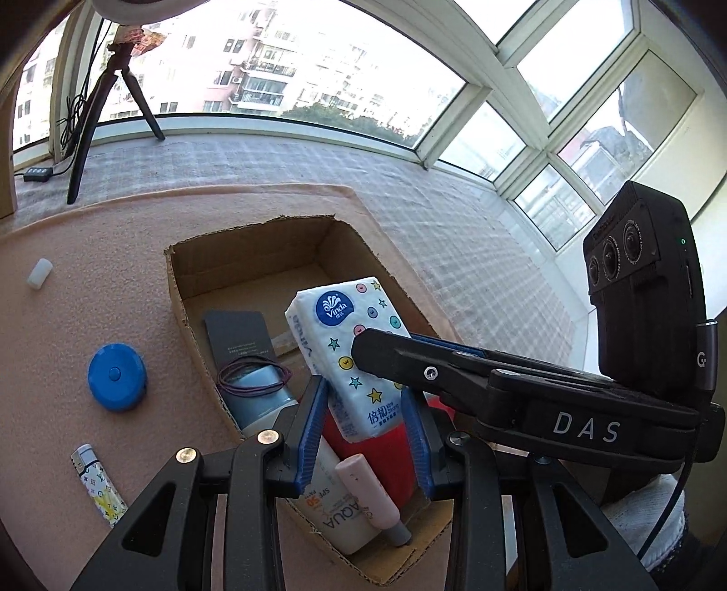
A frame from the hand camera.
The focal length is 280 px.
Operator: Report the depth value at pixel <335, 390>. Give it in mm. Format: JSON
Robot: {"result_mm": 117}
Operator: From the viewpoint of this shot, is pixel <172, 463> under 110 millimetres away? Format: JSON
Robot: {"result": true}
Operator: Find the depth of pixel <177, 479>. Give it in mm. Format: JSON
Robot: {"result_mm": 51}
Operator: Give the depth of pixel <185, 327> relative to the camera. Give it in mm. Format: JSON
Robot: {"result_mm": 135}
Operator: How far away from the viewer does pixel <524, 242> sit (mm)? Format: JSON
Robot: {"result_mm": 926}
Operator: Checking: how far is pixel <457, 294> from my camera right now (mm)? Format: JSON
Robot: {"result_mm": 425}
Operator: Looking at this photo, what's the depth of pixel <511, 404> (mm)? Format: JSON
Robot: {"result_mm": 62}
